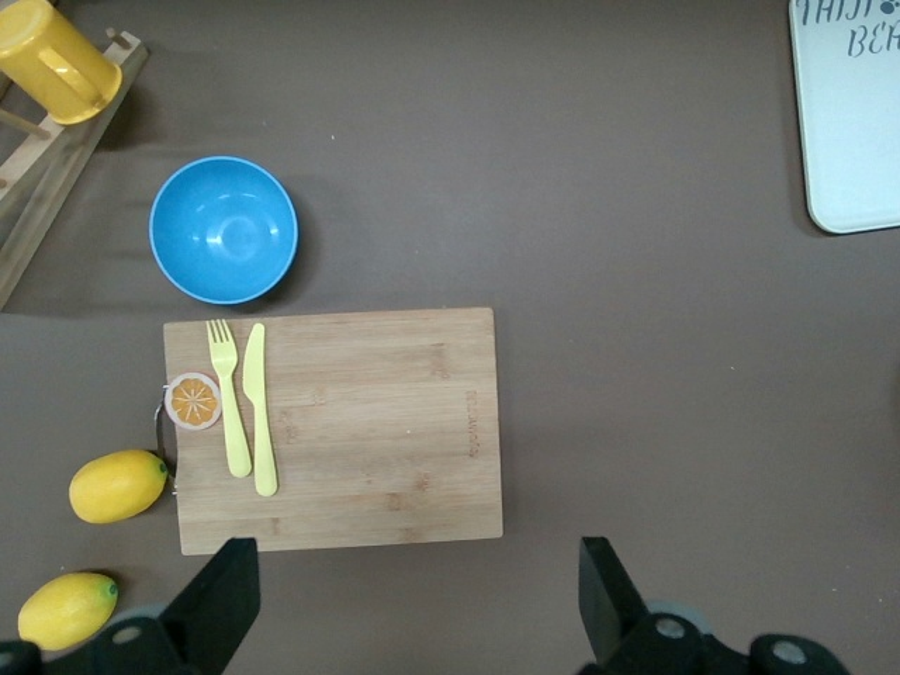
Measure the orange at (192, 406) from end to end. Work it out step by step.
Real size ≈ 5.6 cm
Edges: (192, 373), (192, 429)
Size in the image = 429 - 373 = 56 px
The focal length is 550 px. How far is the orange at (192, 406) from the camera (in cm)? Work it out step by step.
Distance from the camera = focal length * real size / size in the image = 550 * 5.6 / 56 = 55.0 cm
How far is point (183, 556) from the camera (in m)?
0.562
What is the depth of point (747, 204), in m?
0.568
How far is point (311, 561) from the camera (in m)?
0.568
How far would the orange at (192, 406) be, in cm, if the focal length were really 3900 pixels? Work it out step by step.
Distance from the camera = focal length * real size / size in the image = 3900 * 5.6 / 56 = 390.0 cm
